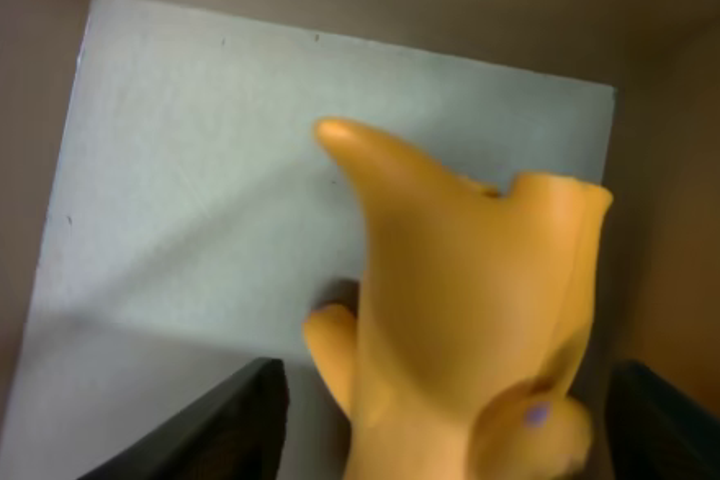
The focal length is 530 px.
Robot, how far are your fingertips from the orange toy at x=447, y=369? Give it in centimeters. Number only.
1.5
